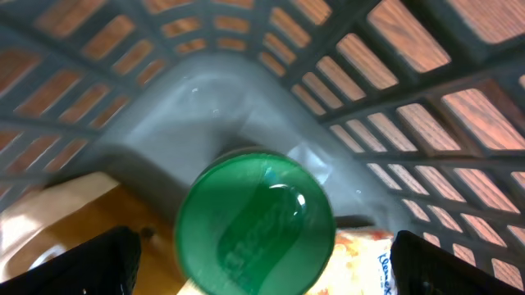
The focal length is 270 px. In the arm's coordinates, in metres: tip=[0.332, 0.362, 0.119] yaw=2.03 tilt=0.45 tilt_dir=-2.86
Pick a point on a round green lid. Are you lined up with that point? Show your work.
Round green lid: at (256, 225)
Going straight down, the gripper lands at: (258, 232)
Error right in the image ≈ -0.001 m
Error up in the image ≈ 0.003 m
Image right, in the arm's axes = (cos(yaw), sin(yaw)) = (cos(2.03), sin(2.03)) = (-0.443, 0.896)
Image up, in the arm's axes = (-sin(yaw), cos(yaw)) = (-0.896, -0.443)
Move = error right · image right + error up · image up = -0.001 · (-0.443, 0.896) + 0.003 · (-0.896, -0.443) = (-0.002, -0.002) m
Goal = tip + move = (0.332, 0.362) + (-0.002, -0.002) = (0.330, 0.360) m
Length of the move = √((-0.002)² + (-0.002)²) = 0.003 m
Lined up (within 0.02 m)? 0.003 < 0.02, so yes
